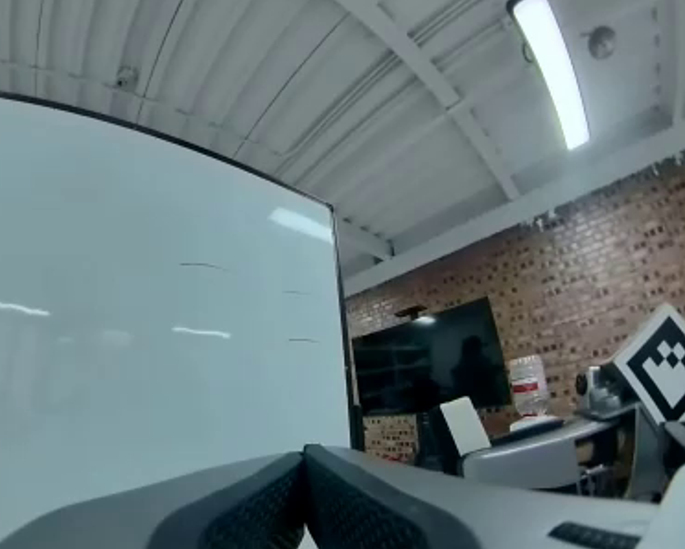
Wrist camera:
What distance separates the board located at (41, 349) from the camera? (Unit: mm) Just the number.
211
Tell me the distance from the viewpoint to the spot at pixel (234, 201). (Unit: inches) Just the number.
21
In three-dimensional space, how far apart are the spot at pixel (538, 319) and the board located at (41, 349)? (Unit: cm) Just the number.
250
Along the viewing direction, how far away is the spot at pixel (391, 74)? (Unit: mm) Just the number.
1431
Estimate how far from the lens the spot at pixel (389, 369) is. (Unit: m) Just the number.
1.89
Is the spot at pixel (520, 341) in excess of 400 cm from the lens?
no
